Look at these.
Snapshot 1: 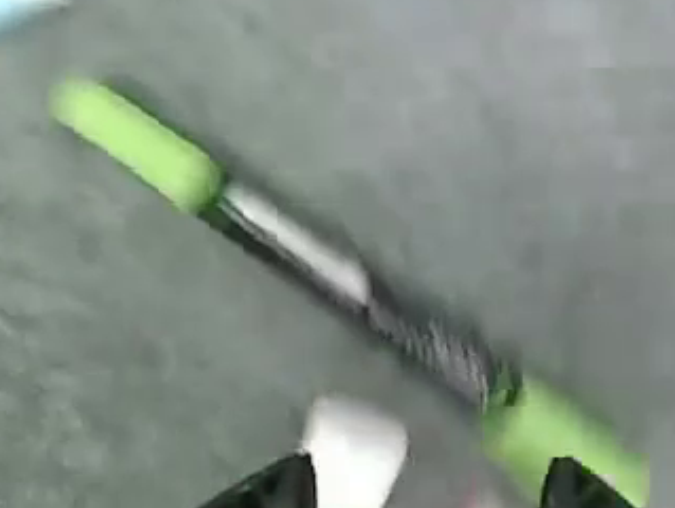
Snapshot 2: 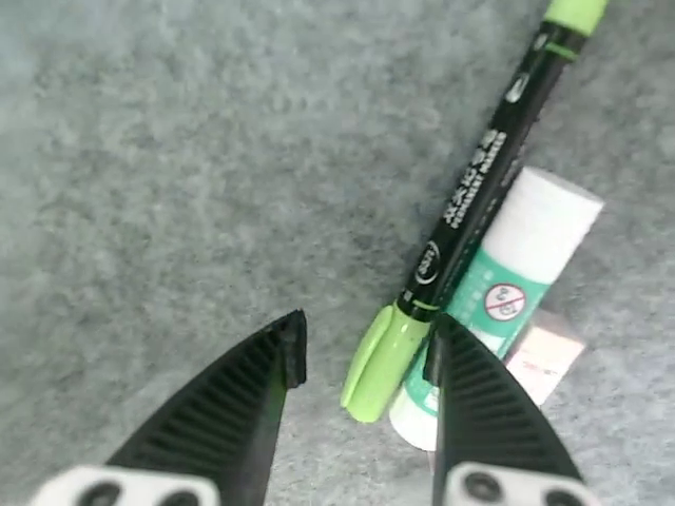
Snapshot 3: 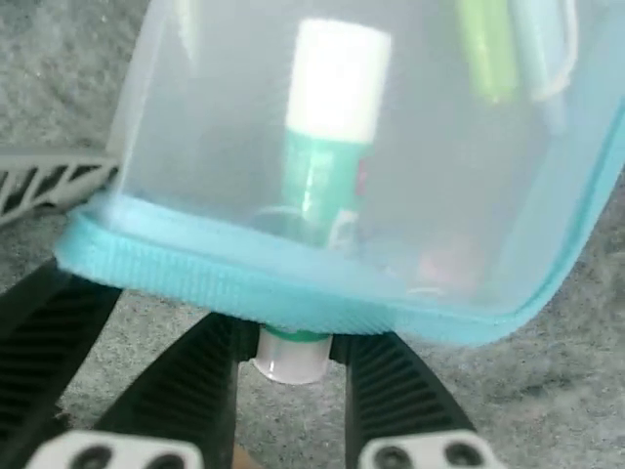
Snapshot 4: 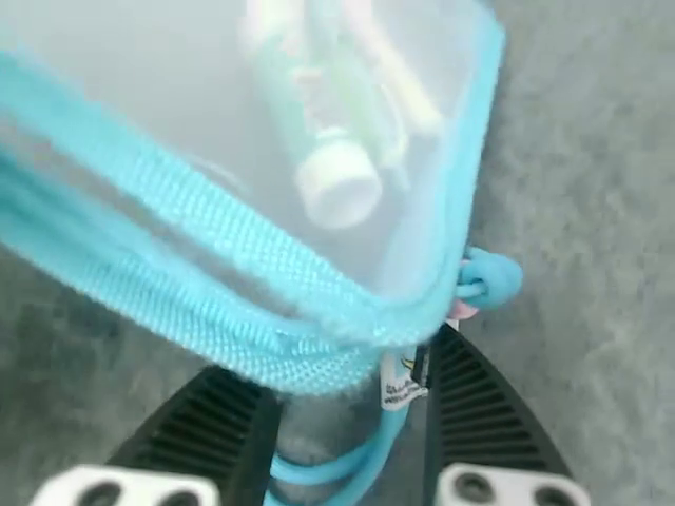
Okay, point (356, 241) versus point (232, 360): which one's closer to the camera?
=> Point (232, 360).
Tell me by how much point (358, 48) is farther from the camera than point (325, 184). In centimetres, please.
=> 3.1 centimetres.
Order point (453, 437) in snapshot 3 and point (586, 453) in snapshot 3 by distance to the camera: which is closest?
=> Point (453, 437) in snapshot 3.
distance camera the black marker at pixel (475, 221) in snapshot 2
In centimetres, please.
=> 11.9 centimetres.
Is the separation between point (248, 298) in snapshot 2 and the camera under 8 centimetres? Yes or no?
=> No.
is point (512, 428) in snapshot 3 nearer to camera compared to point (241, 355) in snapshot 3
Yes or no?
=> No.
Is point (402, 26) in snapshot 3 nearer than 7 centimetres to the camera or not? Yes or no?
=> No.
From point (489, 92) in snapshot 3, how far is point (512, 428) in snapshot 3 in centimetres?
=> 19.7 centimetres.
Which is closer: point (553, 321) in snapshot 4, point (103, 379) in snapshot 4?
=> Point (103, 379) in snapshot 4.
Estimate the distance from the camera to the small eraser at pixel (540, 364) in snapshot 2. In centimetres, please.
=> 13.0 centimetres.
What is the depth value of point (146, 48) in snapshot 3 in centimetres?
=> 16.0 centimetres.
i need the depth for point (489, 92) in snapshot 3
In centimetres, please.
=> 15.6 centimetres.
